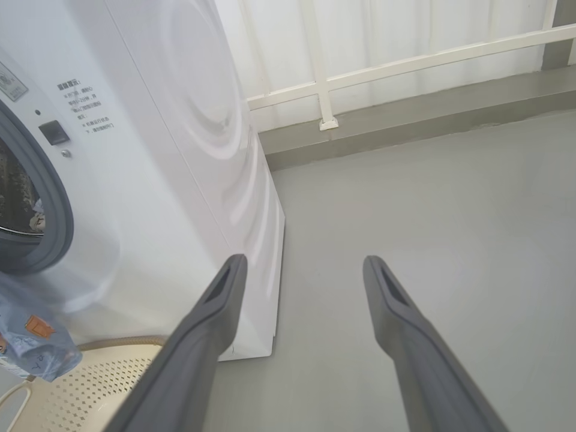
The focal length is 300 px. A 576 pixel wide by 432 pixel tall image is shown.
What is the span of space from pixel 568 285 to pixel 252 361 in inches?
23.09

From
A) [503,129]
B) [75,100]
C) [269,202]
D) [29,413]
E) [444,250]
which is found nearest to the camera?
[75,100]

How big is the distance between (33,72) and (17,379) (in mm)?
747

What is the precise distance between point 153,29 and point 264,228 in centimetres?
39.5

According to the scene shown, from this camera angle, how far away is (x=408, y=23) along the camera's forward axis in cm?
107.2

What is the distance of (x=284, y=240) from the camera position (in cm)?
83.8

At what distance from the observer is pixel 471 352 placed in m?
0.44

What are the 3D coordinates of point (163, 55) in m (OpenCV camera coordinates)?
(-0.143, -0.184, 0.353)

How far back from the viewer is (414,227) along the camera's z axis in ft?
2.39

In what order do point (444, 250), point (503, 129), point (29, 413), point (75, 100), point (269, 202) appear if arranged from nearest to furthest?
point (75, 100) → point (29, 413) → point (444, 250) → point (269, 202) → point (503, 129)

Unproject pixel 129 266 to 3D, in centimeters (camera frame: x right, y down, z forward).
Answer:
(-21.2, 6.8, 39.3)

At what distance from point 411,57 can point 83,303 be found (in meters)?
1.27

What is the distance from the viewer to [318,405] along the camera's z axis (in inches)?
17.65

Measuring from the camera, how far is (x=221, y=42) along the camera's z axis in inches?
21.90

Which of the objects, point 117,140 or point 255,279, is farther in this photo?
point 255,279

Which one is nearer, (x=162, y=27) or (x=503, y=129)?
(x=162, y=27)

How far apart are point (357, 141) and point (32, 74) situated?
39.90 inches

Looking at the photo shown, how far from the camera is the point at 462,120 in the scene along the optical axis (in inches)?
41.52

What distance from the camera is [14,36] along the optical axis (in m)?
0.24

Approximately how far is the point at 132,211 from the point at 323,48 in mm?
1051

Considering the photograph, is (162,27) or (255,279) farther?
(255,279)

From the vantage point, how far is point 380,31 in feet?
3.58

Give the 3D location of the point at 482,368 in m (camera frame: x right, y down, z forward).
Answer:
(0.297, 0.231, 0.420)
